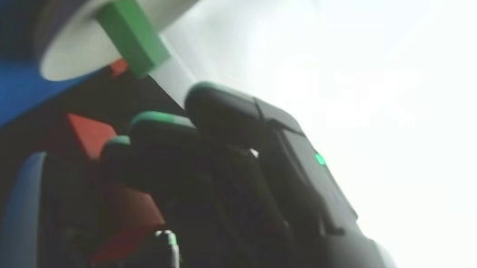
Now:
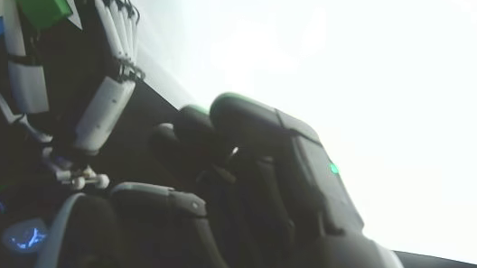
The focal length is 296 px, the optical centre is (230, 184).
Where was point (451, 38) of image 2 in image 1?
out of view
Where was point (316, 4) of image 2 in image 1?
[387, 75]
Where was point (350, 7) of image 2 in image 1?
[424, 82]
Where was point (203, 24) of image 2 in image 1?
[268, 83]
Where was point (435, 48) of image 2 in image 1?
out of view
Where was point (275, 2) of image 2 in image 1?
[344, 70]
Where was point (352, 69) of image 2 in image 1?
[419, 139]
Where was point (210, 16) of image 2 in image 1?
[276, 76]
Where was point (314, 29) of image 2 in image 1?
[382, 98]
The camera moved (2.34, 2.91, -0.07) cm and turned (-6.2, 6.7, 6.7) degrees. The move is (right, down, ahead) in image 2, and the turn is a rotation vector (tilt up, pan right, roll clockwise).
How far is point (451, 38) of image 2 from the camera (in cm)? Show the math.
In image 1: out of view, so can't triangulate
Depth ≈ 32.2 cm
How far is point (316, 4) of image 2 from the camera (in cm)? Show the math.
In image 1: (387, 75)
Lens distortion: small
Corrected for the turn = (387, 75) rotated by (6.2, -6.7, -6.7) degrees = (336, 28)
Disparity in y = 28 − 4 = 24 px
Pixels from centre = 28 − 184 = -156 px
Depth = (focal length × move down − pixels from centre × move ahead) ÷ disparity = (296 × 2.91 − (-156) × (-0.07)) ÷ 24 = (861.36 − 10.92) ÷ 24 = 850.44 ÷ 24 = 35.4 cm
